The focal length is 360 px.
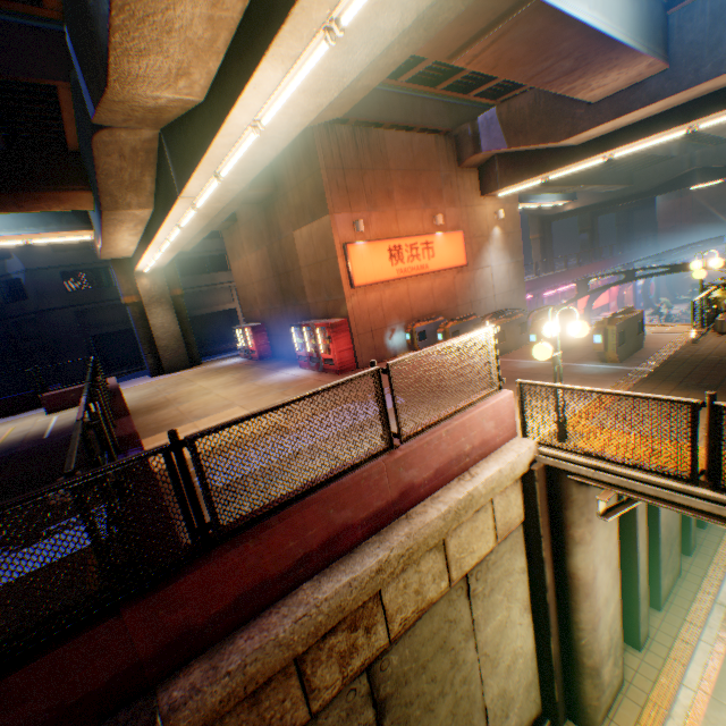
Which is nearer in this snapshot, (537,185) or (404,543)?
(404,543)

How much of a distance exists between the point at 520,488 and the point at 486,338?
8.94 ft

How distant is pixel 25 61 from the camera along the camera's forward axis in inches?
326

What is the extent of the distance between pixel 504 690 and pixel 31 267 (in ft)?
118

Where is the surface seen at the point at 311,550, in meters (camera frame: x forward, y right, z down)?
(4.22, -0.60, 2.18)

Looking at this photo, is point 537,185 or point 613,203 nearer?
point 537,185

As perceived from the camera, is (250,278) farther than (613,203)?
No

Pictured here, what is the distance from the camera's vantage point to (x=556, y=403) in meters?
5.84

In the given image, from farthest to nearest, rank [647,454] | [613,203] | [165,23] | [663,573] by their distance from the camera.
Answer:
1. [613,203]
2. [663,573]
3. [647,454]
4. [165,23]

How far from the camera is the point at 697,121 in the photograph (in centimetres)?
1152

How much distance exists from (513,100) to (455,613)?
17.0 m

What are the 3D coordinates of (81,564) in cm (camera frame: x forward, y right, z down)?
(541, -420, 300)

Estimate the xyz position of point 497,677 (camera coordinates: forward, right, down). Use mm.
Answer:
(6516, 2413, 5650)

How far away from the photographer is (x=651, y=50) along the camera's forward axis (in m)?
9.83

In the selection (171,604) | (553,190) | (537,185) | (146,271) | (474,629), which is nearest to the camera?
(171,604)

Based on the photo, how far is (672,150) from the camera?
3353 cm

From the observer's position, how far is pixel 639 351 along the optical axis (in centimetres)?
1013

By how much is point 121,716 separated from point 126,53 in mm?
7522

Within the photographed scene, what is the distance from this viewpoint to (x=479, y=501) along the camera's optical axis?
546cm

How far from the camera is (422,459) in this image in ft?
17.1

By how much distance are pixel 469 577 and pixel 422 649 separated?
1211mm

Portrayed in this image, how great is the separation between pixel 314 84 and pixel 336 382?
14.7 feet

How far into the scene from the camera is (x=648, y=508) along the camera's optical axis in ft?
29.0
